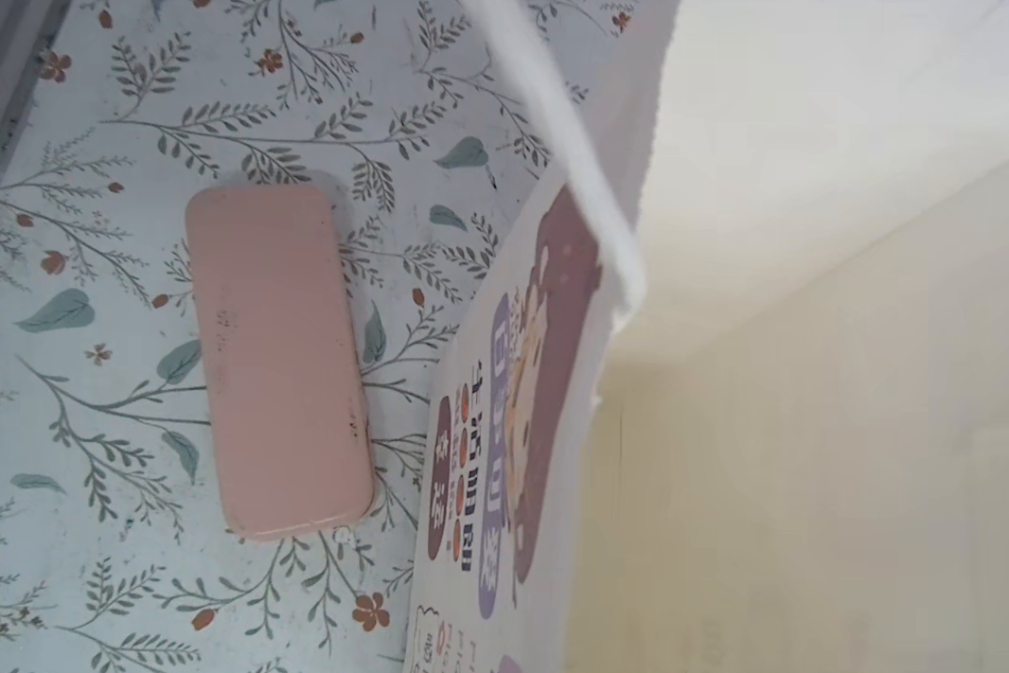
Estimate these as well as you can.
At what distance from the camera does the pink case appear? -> 30.7 cm
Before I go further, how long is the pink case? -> 16.0 cm
